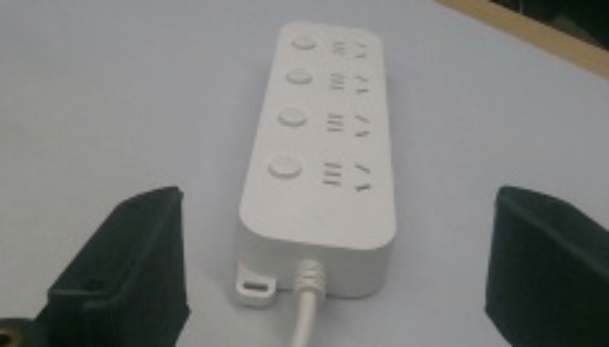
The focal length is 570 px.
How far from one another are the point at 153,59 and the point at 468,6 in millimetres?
333

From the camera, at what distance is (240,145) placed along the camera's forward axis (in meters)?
0.324

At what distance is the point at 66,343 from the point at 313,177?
19.7 centimetres

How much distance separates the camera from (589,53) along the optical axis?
509mm

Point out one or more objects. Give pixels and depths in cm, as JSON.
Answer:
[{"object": "power strip", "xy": [318, 153], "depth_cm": 27.4}]

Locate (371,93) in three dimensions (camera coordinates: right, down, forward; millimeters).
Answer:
(37, -45, 324)

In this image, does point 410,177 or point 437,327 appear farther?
point 410,177

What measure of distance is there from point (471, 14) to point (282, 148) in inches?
14.05

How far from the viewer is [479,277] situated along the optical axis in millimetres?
268

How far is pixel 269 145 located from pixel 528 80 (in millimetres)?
241

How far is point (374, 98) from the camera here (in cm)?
32.0

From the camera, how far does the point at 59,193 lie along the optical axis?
277 millimetres

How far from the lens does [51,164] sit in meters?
0.292

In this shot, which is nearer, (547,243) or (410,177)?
(547,243)

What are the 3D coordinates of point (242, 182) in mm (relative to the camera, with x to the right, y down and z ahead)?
(-33, 5, 300)

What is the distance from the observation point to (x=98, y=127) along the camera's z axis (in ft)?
1.054

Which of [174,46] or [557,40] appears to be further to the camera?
[557,40]

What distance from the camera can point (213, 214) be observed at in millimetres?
279
